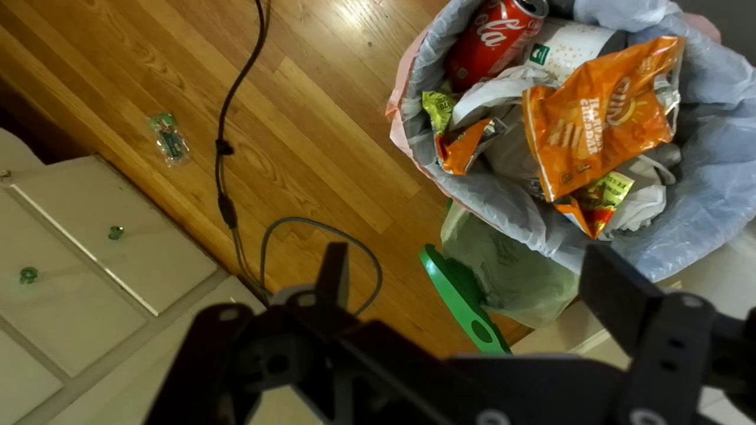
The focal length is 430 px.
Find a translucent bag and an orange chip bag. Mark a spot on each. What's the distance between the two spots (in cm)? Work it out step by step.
Translucent bag: at (508, 266), depth ≈ 81.5 cm
Orange chip bag: at (602, 115), depth ≈ 42.0 cm
Difference across the image ≈ 19.5 cm
Depth difference = 81.5 − 42.0 = 39.5 cm
Straight-line distance = √(difference across the image² + depth difference²) = √(19.5² + 39.5²) = 44.1 cm
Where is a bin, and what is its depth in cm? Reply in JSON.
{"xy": [717, 159], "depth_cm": 46.6}
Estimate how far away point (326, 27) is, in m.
0.97
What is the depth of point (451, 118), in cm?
47.0
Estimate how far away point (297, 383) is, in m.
0.12
